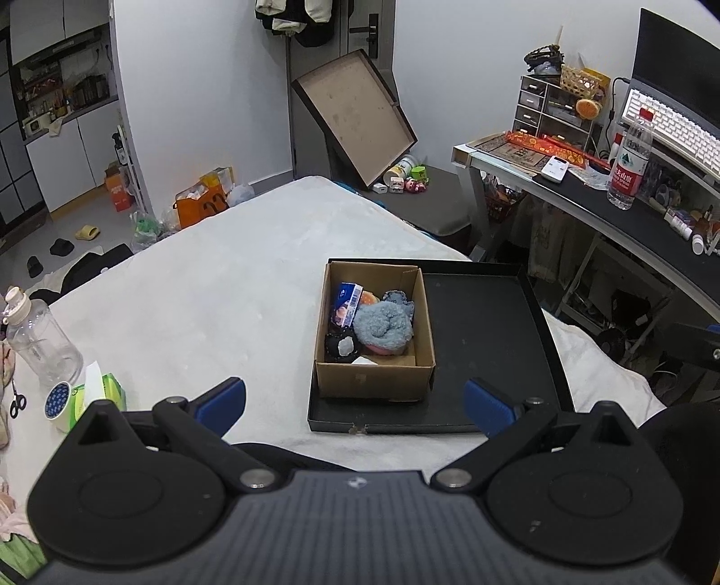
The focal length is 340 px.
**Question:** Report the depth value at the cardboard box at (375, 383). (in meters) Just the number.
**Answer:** 0.398

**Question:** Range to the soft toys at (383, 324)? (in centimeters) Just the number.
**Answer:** 46.3

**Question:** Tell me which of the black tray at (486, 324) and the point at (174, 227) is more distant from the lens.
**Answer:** point at (174, 227)

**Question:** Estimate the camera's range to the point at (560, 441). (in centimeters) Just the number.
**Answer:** 7.7

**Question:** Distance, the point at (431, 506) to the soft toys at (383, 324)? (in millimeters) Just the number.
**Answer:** 414

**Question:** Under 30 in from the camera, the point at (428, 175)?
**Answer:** no

